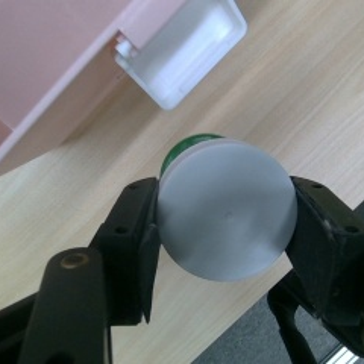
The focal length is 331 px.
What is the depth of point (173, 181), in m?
0.082
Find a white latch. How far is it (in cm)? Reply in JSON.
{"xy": [185, 49], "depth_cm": 12.5}
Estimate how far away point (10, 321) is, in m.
0.062
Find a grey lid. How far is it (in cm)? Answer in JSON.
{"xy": [226, 217], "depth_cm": 8.3}
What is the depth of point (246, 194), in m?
0.083
